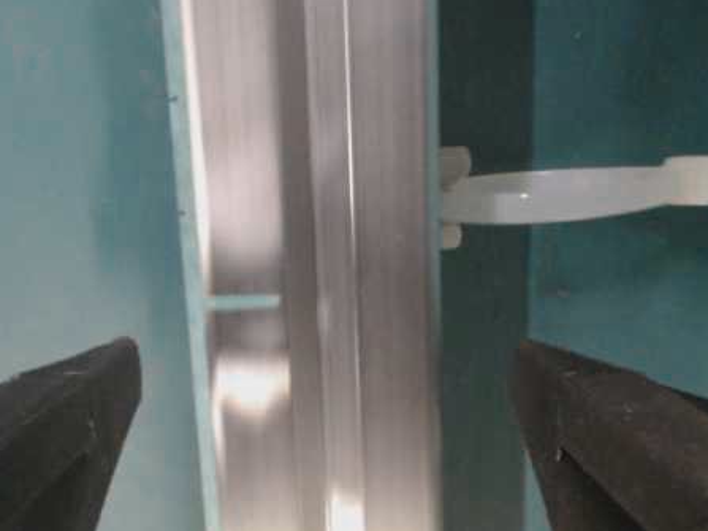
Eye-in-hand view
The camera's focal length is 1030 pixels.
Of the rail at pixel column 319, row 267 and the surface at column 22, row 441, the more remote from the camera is the rail at pixel column 319, row 267.
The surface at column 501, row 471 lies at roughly 7.9 inches from the camera.
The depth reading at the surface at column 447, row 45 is 7.0 inches.
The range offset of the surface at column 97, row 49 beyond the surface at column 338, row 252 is 1.8 inches.
